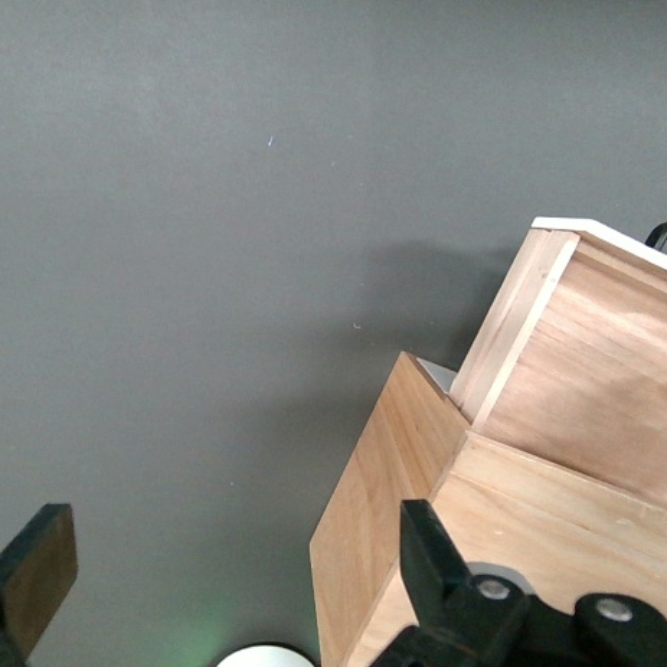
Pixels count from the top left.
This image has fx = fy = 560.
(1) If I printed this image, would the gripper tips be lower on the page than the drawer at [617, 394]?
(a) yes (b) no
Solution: a
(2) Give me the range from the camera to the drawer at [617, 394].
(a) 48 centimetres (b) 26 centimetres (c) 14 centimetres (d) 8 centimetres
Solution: a
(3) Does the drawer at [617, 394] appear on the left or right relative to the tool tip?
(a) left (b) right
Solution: b
